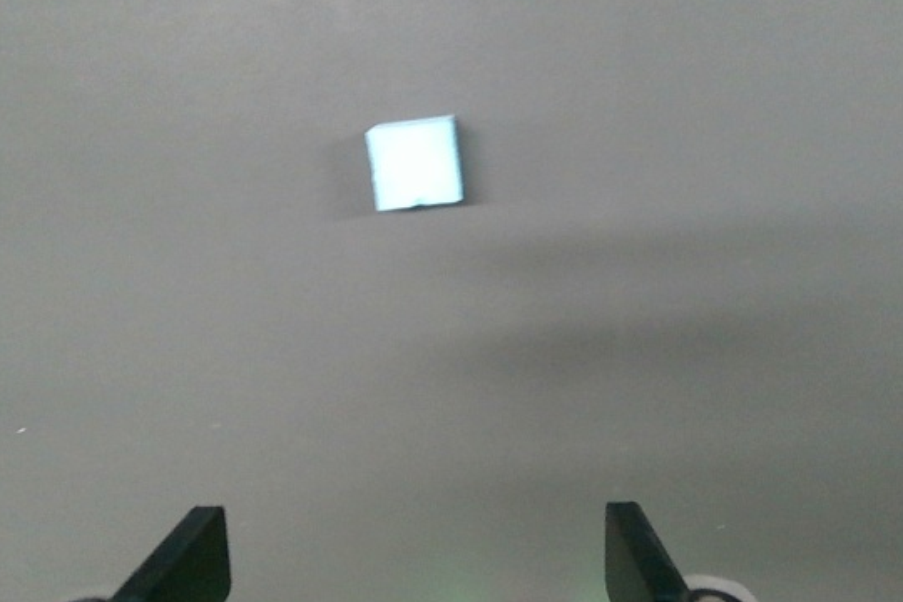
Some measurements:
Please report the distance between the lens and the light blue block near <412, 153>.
Depth: 47.3 cm.
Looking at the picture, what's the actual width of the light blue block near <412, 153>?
Probably around 6.4 cm.
